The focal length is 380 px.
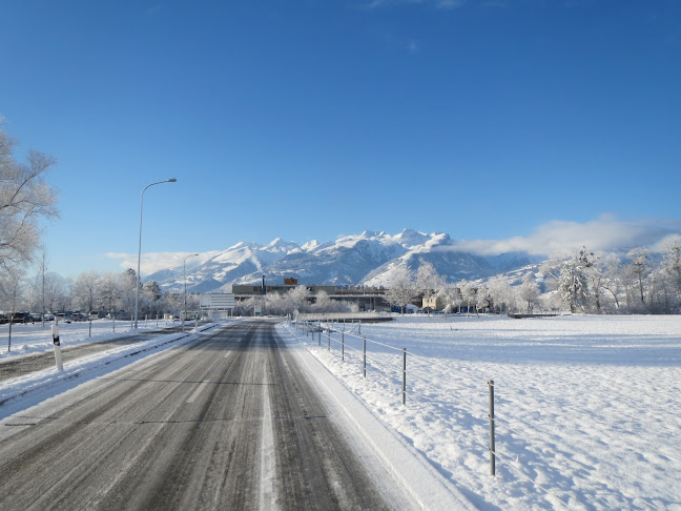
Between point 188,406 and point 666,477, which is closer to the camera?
point 666,477

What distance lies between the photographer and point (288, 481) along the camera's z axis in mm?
4379

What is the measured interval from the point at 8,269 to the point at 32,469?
34.9m

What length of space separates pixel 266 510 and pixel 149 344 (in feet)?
64.5

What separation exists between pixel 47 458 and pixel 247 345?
17.9m

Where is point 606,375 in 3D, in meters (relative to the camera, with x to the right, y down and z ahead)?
(9.45, 4.27, 13.57)

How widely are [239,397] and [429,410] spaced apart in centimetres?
414

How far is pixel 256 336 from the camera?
30.0 meters

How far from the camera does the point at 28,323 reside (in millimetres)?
50719

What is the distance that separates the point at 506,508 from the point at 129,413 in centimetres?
648

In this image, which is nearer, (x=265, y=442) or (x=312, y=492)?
(x=312, y=492)

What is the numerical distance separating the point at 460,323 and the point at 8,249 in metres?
53.3

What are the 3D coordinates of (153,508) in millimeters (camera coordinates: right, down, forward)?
(-1816, 2460, 3723)

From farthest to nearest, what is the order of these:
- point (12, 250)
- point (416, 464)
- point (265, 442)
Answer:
point (12, 250) > point (265, 442) > point (416, 464)

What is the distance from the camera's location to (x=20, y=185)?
28.9 meters

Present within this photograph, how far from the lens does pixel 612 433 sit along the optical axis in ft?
22.1

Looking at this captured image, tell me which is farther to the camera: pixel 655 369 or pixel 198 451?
pixel 655 369

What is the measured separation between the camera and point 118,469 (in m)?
4.62

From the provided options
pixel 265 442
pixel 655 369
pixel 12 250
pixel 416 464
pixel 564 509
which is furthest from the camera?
pixel 12 250

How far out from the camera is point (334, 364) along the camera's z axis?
13.9 meters

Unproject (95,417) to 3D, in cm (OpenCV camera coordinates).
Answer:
(-437, 289, 681)

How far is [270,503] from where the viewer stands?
3861 mm

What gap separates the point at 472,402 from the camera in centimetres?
864
